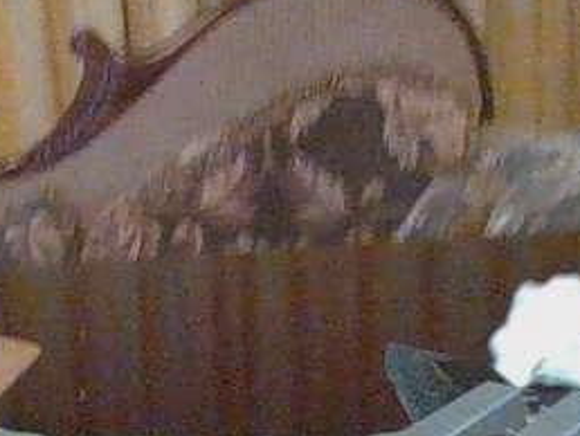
From this vantage point, how far off is the surface at (32, 232)?
a) 0.5 feet
b) 1.1 feet
c) 2.3 feet
d) 5.0 feet
d) 5.0 feet

From this vantage point, how far off is the surface at (466, 275)?
a) 3.3 feet
b) 1.9 feet
c) 5.7 feet
d) 1.1 feet
b) 1.9 feet

From this vantage point, how far off is the surface at (477, 160)?
a) 5.1 feet
b) 2.9 feet
a) 5.1 feet

From this vantage point, how far off is the surface at (329, 228)?
a) 5.0 feet
b) 2.5 feet
a) 5.0 feet

From this vantage point, how far off is the surface at (246, 117)?
a) 1.7 feet
b) 3.5 feet
c) 2.5 feet
d) 5.1 feet
d) 5.1 feet

From this vantage point, how far off is the surface at (192, 232)?
a) 4.9 feet
b) 2.4 feet
a) 4.9 feet

I'd like the distance from the camera to the surface at (284, 394).
a) 1.3 feet
b) 0.9 feet
c) 2.1 feet
d) 0.5 feet
a) 1.3 feet

Judging from the image, how far is the surface at (32, 232) from the surface at (246, 117)?
a) 0.4 feet
b) 0.2 feet
c) 1.4 feet
d) 0.8 feet
c) 1.4 feet

